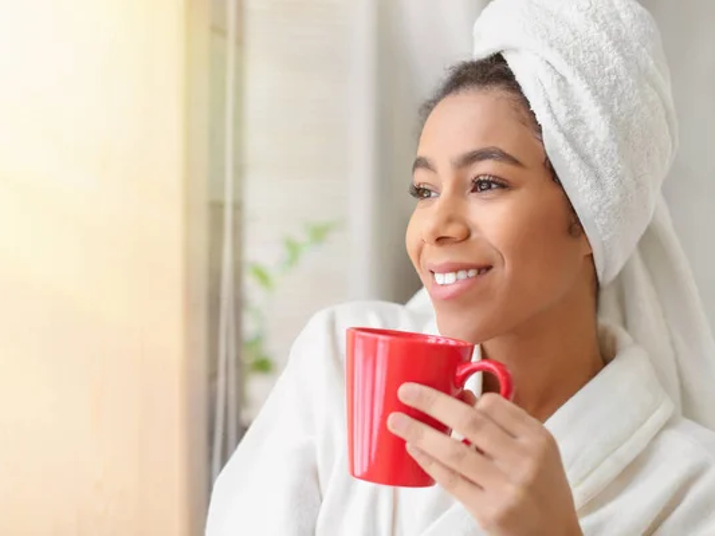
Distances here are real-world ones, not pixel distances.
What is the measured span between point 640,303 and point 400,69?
52 centimetres

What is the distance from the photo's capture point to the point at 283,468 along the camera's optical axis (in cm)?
100

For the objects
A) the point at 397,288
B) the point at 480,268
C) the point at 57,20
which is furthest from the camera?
the point at 397,288

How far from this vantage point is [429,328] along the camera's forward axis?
108cm

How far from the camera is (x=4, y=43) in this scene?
1.04 metres

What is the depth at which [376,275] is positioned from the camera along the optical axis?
48.8 inches

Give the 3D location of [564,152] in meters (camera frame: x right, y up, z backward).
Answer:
(0.23, 0.13, -0.87)

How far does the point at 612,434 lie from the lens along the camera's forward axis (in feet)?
3.00

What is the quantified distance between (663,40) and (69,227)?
3.35ft

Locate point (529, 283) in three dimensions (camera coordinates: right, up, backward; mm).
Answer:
(195, -18, -879)

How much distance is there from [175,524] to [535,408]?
0.57 m

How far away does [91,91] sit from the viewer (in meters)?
1.08

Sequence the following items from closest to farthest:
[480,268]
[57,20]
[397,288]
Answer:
[480,268] → [57,20] → [397,288]

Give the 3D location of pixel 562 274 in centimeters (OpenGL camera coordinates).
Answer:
(24, -1, -92)

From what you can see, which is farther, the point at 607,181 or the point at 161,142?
the point at 161,142

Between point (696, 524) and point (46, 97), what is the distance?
99cm

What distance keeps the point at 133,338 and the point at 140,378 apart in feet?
0.20

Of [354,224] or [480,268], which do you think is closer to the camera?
[480,268]

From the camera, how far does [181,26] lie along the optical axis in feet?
3.61

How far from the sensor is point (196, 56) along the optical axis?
112 cm

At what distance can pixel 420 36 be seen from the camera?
48.7 inches

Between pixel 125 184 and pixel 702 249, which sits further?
pixel 702 249

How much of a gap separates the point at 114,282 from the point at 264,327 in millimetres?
236
